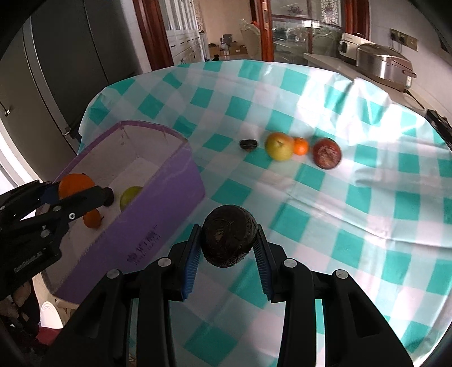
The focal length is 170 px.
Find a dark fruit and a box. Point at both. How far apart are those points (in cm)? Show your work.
Dark fruit: pixel (229, 228), depth ~ 10.4 cm
Box: pixel (135, 153), depth ~ 39.0 cm
Gap across the image ~ 25.7 cm
Depth gap = 39.0 - 10.4 = 28.6 cm
Distance = sqrt(gap across the image**2 + depth gap**2) = sqrt(25.7**2 + 28.6**2) = 38.5 cm
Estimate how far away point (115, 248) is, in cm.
16.6
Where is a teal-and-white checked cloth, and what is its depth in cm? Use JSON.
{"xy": [374, 217], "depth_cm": 22.6}
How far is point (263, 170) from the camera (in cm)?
32.8
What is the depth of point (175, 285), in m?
0.066
